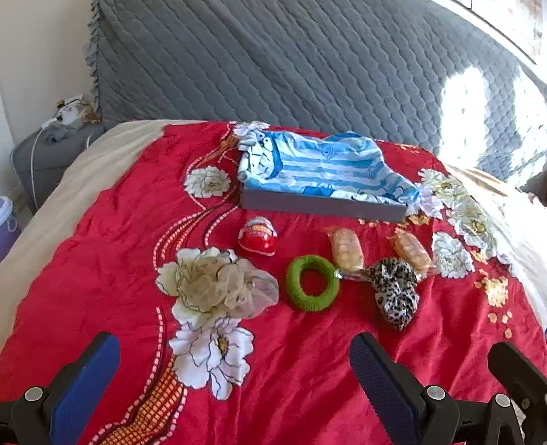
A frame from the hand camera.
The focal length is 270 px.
far object the point at 72,206 vs the point at 223,347: the point at 72,206
the gray tray near 321,206 distance to camera: 19 inches
farther-by the point at 208,296 vs the point at 395,370: 9 inches
the point at 24,374 distance from lens: 7 inches
camera depth of the point at 225,293: 12 inches
the point at 245,154 distance from lens: 21 inches
distance between the gray tray near 321,206 and the point at 72,206: 19 inches
